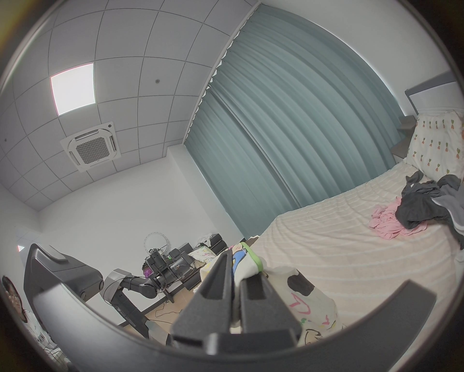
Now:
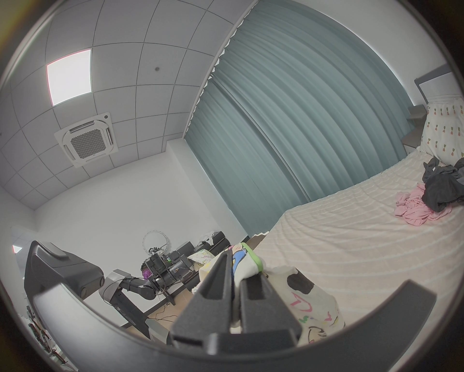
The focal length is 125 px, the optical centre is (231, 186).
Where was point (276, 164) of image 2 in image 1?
[269, 172]
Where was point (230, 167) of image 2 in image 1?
[227, 173]
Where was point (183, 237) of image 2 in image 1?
[182, 239]
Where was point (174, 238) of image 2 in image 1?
[174, 240]
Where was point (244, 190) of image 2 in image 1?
[240, 195]
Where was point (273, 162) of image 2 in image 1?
[266, 170]
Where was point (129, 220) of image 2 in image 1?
[131, 222]
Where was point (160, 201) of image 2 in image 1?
[161, 205]
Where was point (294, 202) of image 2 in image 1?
[286, 208]
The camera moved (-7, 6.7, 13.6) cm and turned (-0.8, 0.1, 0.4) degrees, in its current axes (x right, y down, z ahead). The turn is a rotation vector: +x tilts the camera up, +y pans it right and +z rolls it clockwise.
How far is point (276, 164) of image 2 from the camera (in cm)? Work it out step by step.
Same point in image 1: (269, 172)
Lens distortion: small
Corrected for the turn = (269, 172) rotated by (0.8, -0.1, -0.4) degrees = (269, 170)
Parallax in x = 269 - 276 = -7 px, too small to triangulate
Depth by eye ~ 163.8 cm
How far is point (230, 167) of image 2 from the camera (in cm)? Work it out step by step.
Same point in image 1: (227, 173)
Lens distortion: small
Corrected for the turn = (227, 173) rotated by (0.8, -0.1, -0.4) degrees = (227, 171)
Parallax in y = 171 - 167 = 4 px, too small to triangulate
Depth by eye ~ 226.5 cm
